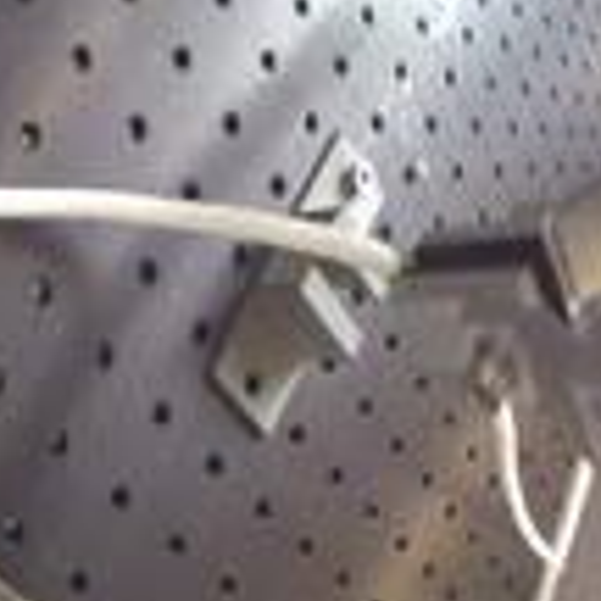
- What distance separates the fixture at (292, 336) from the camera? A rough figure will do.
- 214 millimetres
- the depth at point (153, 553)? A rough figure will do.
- 187 millimetres
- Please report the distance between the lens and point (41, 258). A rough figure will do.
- 164 millimetres
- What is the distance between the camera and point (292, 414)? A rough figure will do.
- 221 millimetres
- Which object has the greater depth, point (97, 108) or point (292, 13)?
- point (292, 13)
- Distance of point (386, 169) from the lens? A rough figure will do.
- 247 millimetres
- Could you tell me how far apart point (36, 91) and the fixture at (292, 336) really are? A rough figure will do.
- 110 millimetres
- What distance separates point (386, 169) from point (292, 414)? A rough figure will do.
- 89 millimetres
